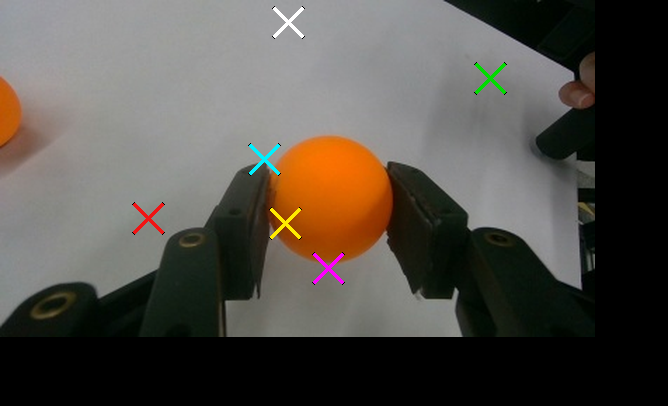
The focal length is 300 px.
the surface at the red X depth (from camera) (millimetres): 134
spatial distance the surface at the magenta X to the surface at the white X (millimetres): 190
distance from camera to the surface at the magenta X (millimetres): 144
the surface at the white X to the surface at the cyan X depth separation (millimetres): 73
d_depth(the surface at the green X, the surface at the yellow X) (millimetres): 201
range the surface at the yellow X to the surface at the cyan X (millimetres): 90
